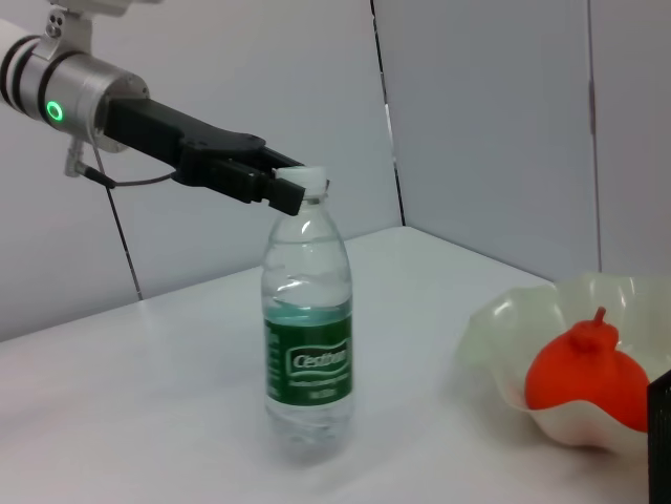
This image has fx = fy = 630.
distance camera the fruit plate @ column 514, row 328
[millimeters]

Approximately 533 millimeters.

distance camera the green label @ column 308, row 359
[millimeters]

Approximately 411 millimeters.

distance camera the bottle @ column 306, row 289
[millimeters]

Approximately 405 millimeters.

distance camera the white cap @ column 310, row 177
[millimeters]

Approximately 410 millimeters.

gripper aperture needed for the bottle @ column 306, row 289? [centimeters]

Around 6 centimeters, I'd say.

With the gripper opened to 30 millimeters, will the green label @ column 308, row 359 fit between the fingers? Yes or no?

no

